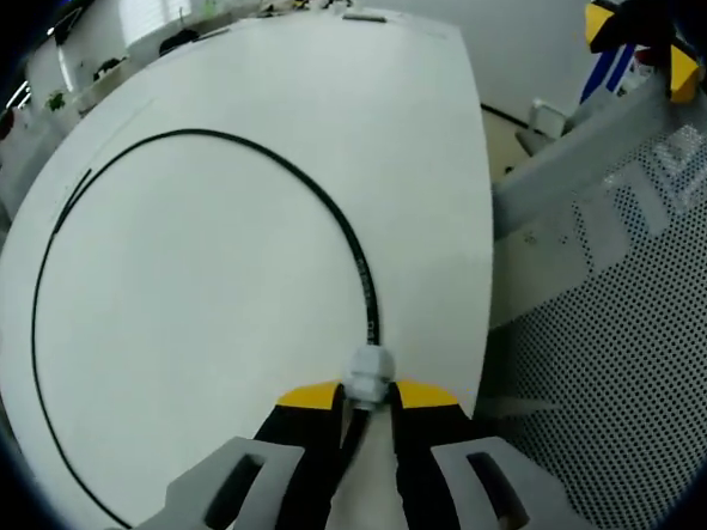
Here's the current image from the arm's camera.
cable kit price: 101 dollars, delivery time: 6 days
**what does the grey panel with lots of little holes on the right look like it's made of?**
perforated metal, by the look of it

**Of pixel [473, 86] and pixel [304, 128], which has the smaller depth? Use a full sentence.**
Out of pixel [473, 86] and pixel [304, 128], closest to the camera is pixel [304, 128].

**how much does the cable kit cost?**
101 dollars

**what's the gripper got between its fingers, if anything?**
a pale fitting on a black cord

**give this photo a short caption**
robot gripper working with a black cable

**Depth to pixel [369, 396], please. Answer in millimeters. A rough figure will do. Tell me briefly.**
Pixel [369, 396] has a depth from the camera of 107 mm.

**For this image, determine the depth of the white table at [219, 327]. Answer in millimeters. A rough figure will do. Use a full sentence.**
The range from the camera to the white table at [219, 327] is 129 mm.

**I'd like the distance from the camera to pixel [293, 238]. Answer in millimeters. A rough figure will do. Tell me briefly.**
The photo places pixel [293, 238] at a depth of 158 mm.

